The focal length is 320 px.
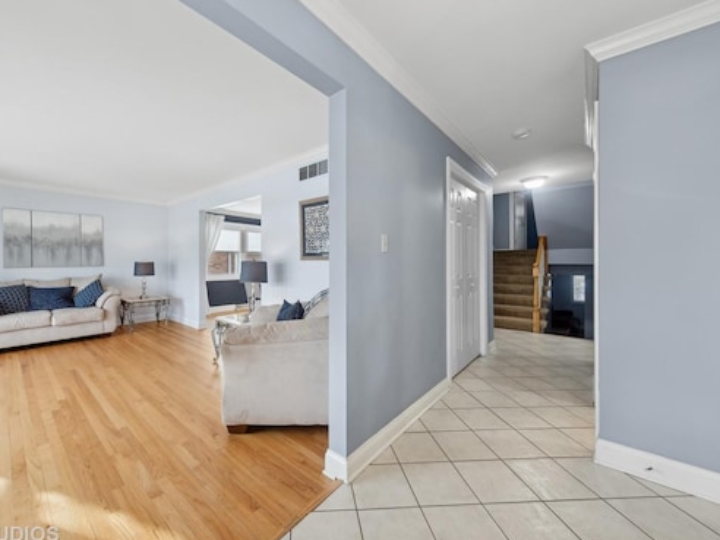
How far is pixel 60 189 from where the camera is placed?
4425mm

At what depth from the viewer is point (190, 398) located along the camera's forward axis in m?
2.63

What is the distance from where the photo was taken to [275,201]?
13.3 feet

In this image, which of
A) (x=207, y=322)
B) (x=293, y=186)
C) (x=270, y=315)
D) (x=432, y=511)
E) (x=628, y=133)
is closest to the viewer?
(x=432, y=511)

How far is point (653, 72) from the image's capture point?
189cm

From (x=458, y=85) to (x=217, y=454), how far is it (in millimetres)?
2913

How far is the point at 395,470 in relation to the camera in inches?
74.5

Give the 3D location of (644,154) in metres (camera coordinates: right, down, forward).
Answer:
(1.50, -0.63, 1.92)

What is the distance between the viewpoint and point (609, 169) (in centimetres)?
200

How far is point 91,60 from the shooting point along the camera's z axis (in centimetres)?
167

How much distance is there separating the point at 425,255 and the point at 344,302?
1065mm

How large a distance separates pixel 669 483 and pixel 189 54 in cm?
350

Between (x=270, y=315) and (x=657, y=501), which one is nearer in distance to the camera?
(x=657, y=501)

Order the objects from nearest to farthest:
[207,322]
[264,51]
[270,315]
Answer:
1. [264,51]
2. [270,315]
3. [207,322]

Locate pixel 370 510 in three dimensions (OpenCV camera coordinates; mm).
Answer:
(25, 1121, 1584)

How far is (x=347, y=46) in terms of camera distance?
164cm

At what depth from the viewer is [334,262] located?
1.72 meters

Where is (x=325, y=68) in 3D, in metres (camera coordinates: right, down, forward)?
(-0.18, -0.97, 1.48)

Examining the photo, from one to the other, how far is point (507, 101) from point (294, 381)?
103 inches

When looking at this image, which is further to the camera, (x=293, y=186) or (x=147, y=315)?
(x=147, y=315)

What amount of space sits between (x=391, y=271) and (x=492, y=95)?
61.7 inches

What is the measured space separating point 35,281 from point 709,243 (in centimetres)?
703

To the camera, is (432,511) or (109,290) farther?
(109,290)
